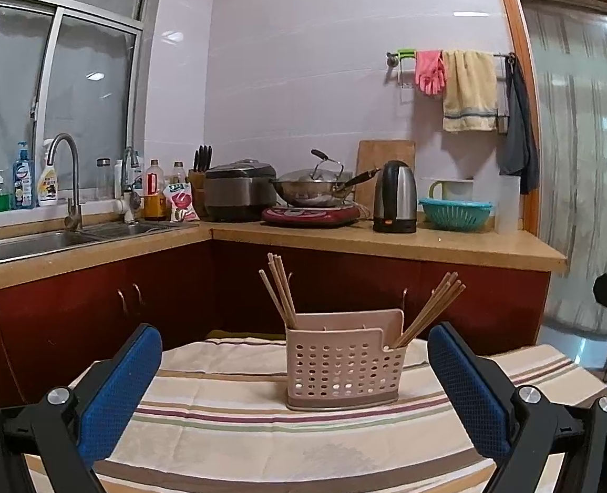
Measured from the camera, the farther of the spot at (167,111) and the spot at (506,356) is the spot at (167,111).
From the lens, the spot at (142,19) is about 1.33 meters away.
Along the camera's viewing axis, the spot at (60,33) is 0.99 meters out.
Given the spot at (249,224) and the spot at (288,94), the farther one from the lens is the spot at (288,94).
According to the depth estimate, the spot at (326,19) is 1.36 meters from the camera.
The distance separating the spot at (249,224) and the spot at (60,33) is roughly 1.39 meters.
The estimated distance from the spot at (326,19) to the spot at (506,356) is 1.63 meters.
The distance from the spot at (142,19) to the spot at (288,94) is 0.99 meters.
